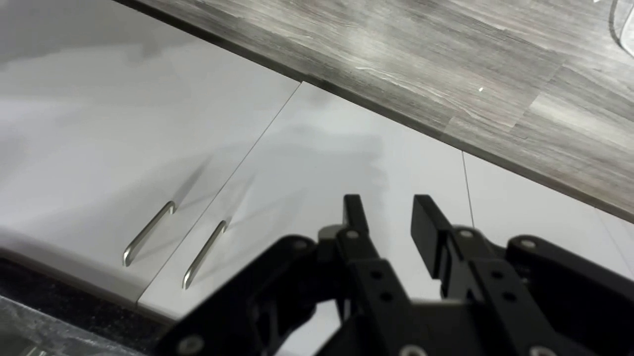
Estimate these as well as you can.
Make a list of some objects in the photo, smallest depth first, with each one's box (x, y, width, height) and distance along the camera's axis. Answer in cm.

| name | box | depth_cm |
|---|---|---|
| clear plastic object | [0, 296, 143, 60] | 39.9 |
| white cabinet | [0, 0, 299, 303] | 63.8 |
| white cabinet | [138, 83, 333, 272] | 79.3 |
| white cabinet | [465, 153, 167, 125] | 87.8 |

